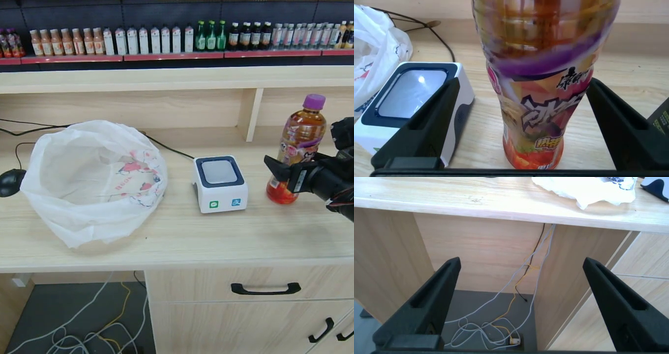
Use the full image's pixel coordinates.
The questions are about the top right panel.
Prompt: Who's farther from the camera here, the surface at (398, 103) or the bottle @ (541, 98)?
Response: the surface at (398, 103)

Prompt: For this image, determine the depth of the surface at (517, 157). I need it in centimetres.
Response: 15.2 cm

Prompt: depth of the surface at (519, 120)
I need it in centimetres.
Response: 9.8 cm

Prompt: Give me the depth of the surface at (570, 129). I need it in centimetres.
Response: 21.3 cm

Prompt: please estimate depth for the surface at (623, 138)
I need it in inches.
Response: 3.2 in

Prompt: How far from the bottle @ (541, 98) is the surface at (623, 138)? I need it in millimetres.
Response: 47 mm

